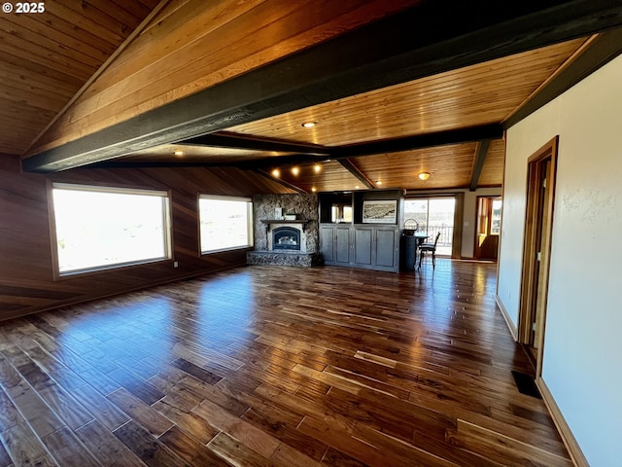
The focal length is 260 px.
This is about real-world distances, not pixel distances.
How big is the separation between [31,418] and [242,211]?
595 cm

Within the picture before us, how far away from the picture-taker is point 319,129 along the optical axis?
407 centimetres

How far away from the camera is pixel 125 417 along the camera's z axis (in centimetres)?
186

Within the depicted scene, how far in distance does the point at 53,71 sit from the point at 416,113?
12.7 ft

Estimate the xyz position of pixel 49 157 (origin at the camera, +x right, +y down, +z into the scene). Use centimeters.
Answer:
(-314, -91, 312)

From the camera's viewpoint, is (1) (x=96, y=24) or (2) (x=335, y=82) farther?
(1) (x=96, y=24)

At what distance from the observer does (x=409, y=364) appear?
2.50 meters

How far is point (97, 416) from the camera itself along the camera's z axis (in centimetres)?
188

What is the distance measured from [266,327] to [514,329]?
297cm

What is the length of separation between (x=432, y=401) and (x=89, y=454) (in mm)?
2332

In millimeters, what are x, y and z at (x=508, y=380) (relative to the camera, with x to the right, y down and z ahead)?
(1721, 1281, 2264)

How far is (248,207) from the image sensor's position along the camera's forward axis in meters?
7.61

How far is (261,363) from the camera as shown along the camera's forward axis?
2.53 metres

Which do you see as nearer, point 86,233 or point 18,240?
point 18,240

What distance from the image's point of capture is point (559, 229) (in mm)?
2012

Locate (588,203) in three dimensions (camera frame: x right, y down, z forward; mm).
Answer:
(1713, -183, 1606)

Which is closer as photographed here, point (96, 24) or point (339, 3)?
point (339, 3)

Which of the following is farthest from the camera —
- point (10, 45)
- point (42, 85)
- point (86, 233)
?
point (86, 233)

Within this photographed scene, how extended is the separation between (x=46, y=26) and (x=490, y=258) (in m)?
10.2

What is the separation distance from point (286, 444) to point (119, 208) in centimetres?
499

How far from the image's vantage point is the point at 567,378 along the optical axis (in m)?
1.75

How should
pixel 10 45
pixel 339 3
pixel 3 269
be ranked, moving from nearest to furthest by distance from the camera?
pixel 339 3
pixel 10 45
pixel 3 269

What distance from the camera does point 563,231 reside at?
1.95 metres
